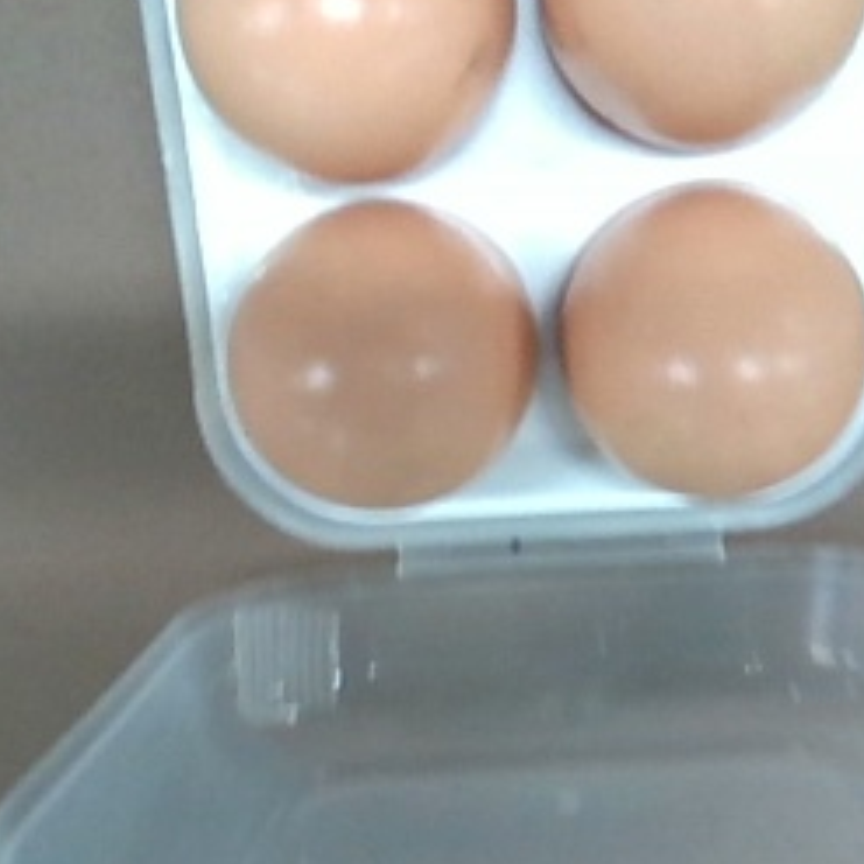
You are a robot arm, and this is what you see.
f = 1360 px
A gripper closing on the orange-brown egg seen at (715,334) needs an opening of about four centimetres.
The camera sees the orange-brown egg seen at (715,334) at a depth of seventeen centimetres.
